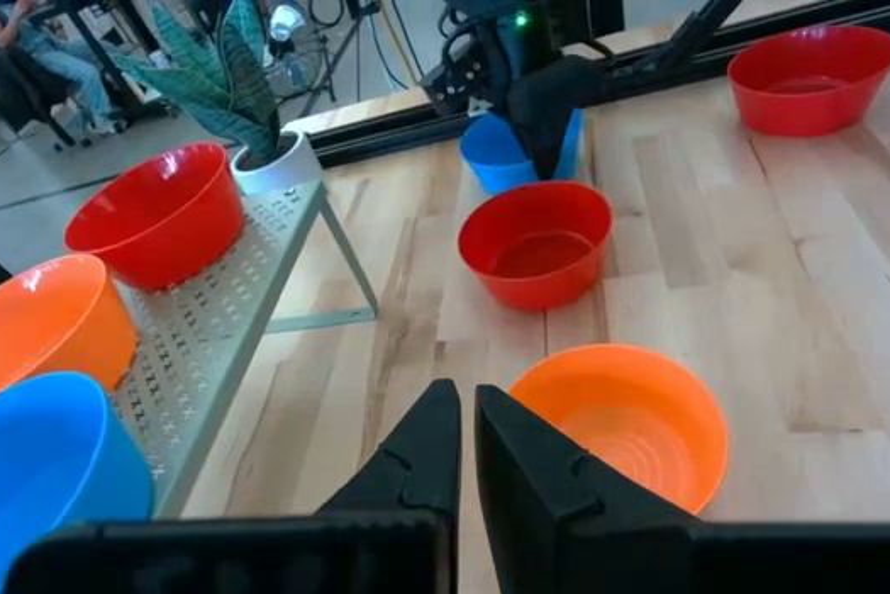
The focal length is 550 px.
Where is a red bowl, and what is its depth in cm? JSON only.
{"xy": [165, 197], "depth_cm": 41.6}
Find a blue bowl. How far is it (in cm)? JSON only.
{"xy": [33, 467], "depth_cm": 24.6}
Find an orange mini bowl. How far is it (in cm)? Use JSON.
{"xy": [48, 323], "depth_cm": 34.3}
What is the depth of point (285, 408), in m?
0.443
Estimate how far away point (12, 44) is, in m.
3.672
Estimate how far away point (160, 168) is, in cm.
41.2
